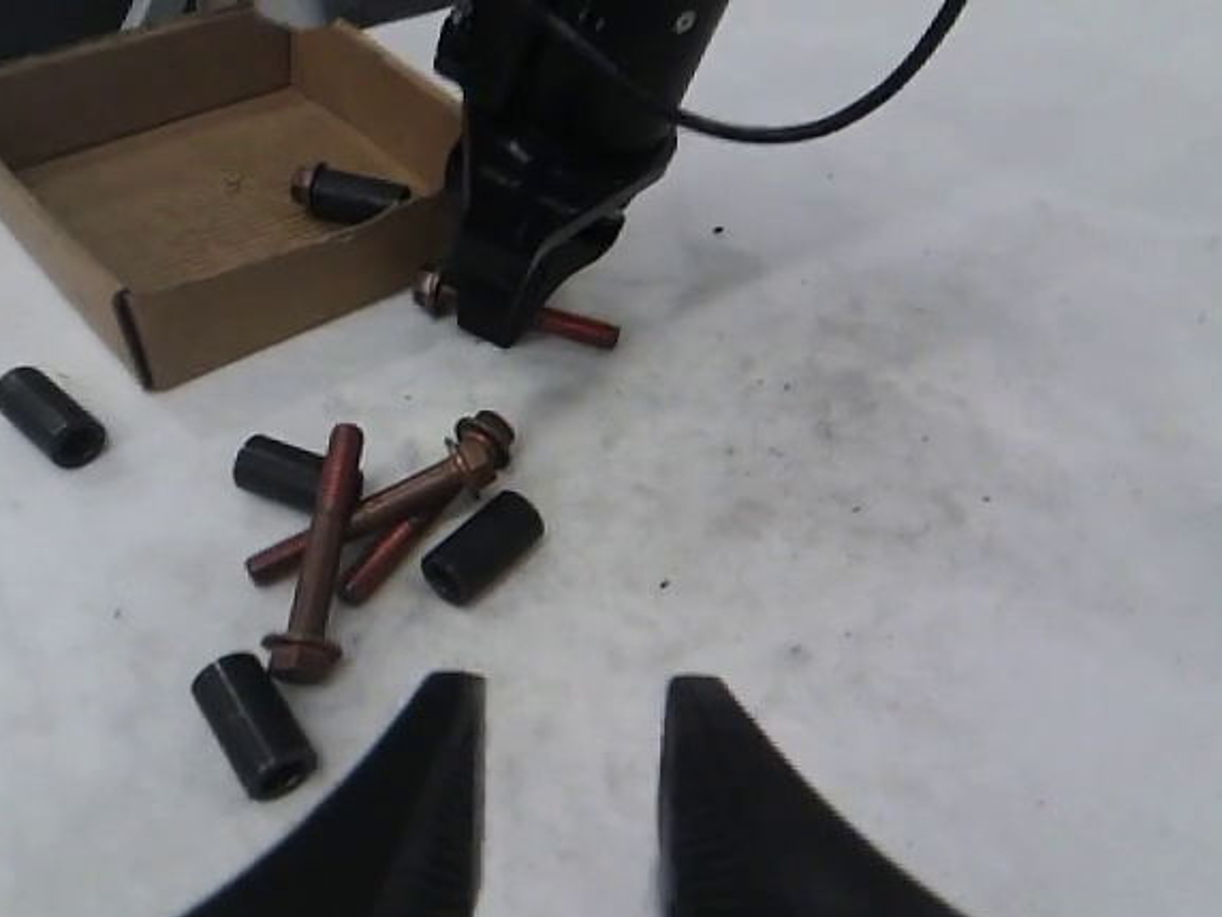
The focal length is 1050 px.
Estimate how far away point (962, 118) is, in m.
0.497
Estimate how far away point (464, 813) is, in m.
0.101
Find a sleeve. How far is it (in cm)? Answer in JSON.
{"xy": [481, 548], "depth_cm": 28.7}
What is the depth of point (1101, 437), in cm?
35.2
